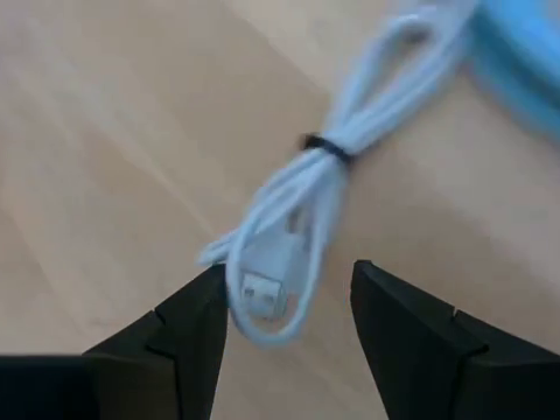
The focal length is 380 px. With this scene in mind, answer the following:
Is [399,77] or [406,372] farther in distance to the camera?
[399,77]

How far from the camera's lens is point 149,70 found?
6.08 inches

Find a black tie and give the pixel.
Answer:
(327, 147)

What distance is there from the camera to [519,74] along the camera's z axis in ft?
0.39

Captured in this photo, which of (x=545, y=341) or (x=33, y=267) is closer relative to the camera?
(x=545, y=341)

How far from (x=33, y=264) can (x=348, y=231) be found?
5.49 inches

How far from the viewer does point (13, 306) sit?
6.36 inches

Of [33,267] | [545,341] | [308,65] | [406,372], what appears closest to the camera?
[406,372]

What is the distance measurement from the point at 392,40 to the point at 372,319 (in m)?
0.09

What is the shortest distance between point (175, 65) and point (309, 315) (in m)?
0.11

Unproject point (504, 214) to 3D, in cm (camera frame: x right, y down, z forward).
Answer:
(6.8, 0.1, 11.9)

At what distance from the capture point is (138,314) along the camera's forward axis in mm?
146

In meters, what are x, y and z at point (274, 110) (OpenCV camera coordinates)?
(-0.002, -0.037, 0.139)

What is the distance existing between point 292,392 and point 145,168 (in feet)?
0.34

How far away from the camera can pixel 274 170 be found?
0.451ft

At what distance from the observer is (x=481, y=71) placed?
0.406ft

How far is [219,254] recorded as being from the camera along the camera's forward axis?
0.14m

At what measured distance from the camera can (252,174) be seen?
0.14 metres
